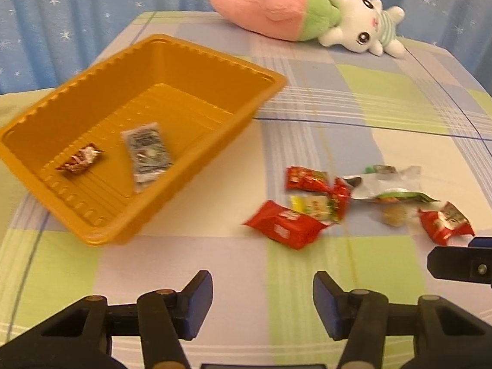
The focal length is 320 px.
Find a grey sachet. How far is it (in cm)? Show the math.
Pixel: (147, 152)
Opposite edges: (131, 161), (168, 151)
Apparent span = √((168 - 131)² + (161 - 151)²) = 38 px
True span ≈ 3.8 cm
Distance = focal length · true span / apparent span = 320 · 3.8 / 38 = 32.0 cm
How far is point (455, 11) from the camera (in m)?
0.717
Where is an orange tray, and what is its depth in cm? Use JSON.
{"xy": [56, 107], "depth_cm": 30.1}
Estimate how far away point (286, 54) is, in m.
0.528
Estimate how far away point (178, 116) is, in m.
0.385
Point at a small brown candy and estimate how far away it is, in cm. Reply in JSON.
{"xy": [80, 159], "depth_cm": 30.4}
